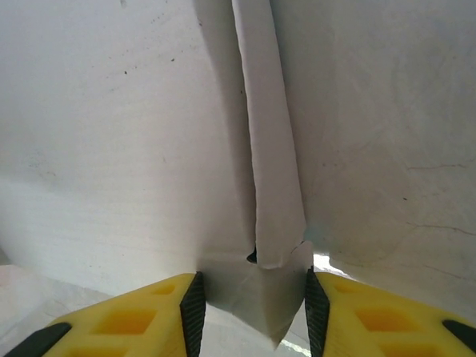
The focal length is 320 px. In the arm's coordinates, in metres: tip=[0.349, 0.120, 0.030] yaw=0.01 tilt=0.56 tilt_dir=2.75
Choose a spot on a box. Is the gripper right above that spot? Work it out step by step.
Box: at (382, 122)
Going straight down, the gripper lands at: (254, 289)
Offset right in the image ~ 0.028 m
Offset up in the image ~ 0.048 m
Image right, in the arm's axes = (cos(yaw), sin(yaw)) = (cos(0.01), sin(0.01)) = (1.000, 0.010)
Image up, in the arm's axes = (-sin(yaw), cos(yaw)) = (-0.010, 1.000)
Move = offset right * image right + offset up * image up = 0.028 * (1.000, 0.010) + 0.048 * (-0.010, 1.000) = (0.028, 0.048) m
Target = tip + move = (0.349, 0.120) + (0.028, 0.048) = (0.377, 0.168) m
Length of the move = sqrt(0.028**2 + 0.048**2) = 0.056 m
Lined up (within 0.02 m)? 0.056 >= 0.02, so no
